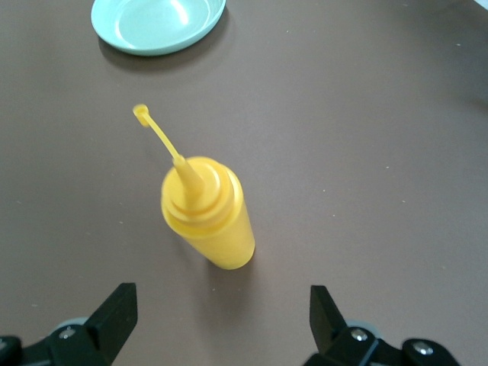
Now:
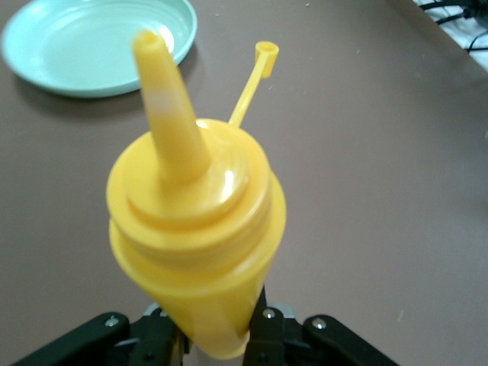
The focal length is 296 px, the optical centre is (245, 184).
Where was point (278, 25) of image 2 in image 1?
out of view
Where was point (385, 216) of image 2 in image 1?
[377, 109]
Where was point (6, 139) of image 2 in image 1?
[108, 90]
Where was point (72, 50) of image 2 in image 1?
[136, 23]
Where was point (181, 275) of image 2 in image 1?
moved
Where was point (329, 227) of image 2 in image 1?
[338, 120]
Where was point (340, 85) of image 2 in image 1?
[341, 21]
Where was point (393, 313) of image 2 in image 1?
[383, 166]
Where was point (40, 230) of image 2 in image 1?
[147, 142]
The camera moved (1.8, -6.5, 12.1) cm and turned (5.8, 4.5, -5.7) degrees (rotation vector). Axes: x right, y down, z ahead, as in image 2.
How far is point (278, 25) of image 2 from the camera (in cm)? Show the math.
In image 1: out of view, so can't triangulate
Depth ≈ 37.4 cm
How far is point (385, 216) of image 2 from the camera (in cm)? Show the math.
In image 1: (377, 109)
Lens distortion: small
Corrected for the turn = (377, 109) rotated by (-5.8, -4.5, 5.7) degrees = (353, 154)
Parallax in y = 154 - 216 = -62 px
Pixels from centre = 154 - 184 = -30 px
Depth = (focal length · move down - pixels from centre · move ahead) / parallax = (296 · (-6.5) - (-30) · 12.1) / (-62) = (-1924 - (-363)) / (-62) = -1561 / (-62) = 25.2 cm
